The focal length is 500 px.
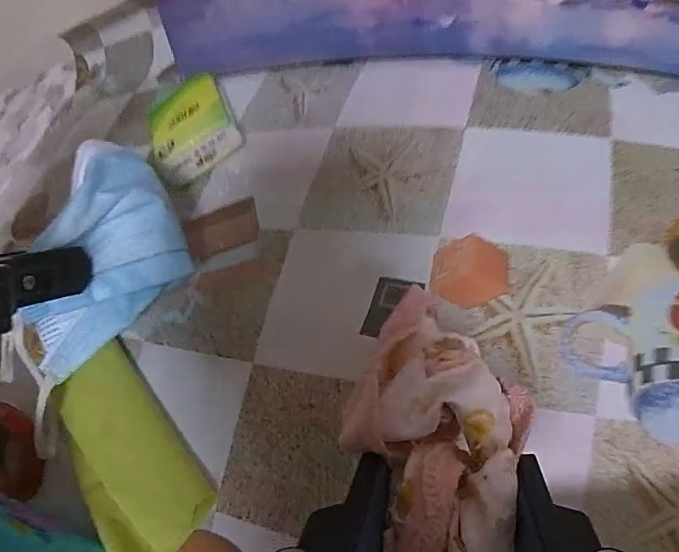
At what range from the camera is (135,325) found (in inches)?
9.22

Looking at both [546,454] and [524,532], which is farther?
[546,454]

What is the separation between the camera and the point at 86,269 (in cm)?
19.0

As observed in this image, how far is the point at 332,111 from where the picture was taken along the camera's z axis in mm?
254

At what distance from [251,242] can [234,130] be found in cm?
6.8

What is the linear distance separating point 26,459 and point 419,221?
8.99 inches

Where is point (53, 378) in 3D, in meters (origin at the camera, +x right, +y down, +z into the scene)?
(-0.135, 0.041, 0.200)

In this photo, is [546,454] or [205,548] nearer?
[546,454]

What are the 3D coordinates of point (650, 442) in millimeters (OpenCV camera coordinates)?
(100, 53, 132)

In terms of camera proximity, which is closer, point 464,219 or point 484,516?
point 484,516

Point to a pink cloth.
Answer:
(433,397)

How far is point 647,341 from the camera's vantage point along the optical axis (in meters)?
0.147

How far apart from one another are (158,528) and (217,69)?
10.56 inches

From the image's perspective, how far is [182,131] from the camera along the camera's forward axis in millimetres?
254

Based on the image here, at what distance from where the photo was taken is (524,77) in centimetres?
22.3

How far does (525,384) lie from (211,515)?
0.129 metres

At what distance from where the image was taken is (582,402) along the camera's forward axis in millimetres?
147

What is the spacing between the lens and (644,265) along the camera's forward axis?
0.524ft
